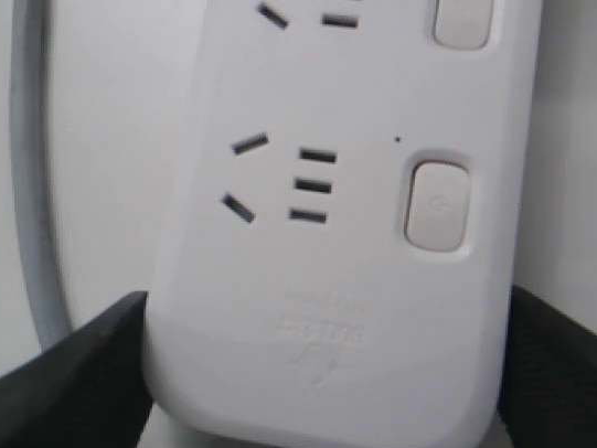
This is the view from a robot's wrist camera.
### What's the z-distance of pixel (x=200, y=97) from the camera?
about 11.2 centimetres

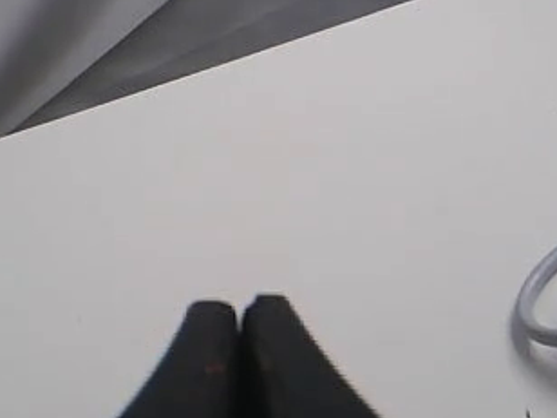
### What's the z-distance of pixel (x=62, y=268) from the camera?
about 49.8 centimetres

